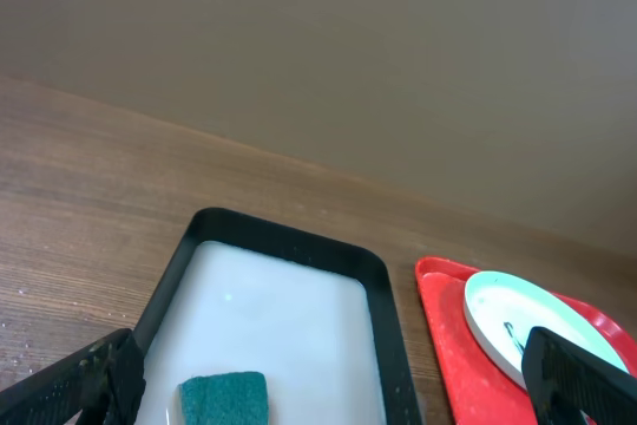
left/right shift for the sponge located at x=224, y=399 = 6 cm left
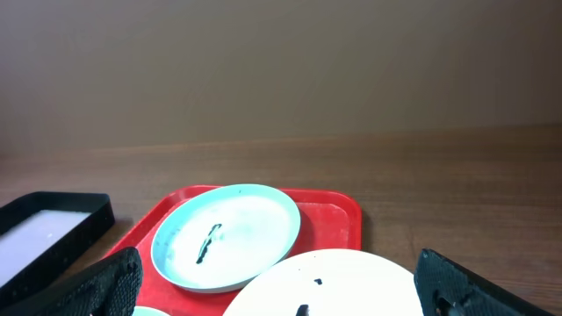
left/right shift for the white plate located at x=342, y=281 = 6 cm right
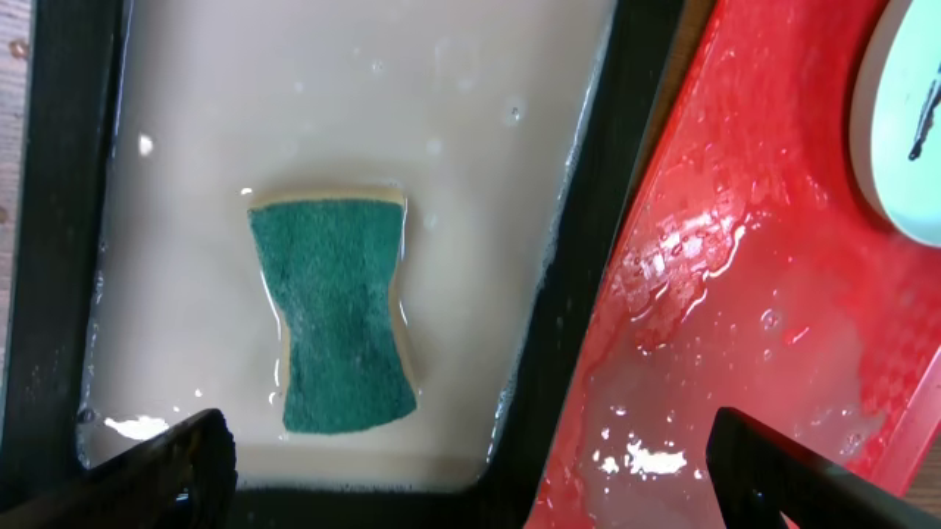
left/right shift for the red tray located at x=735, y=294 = 14 cm right
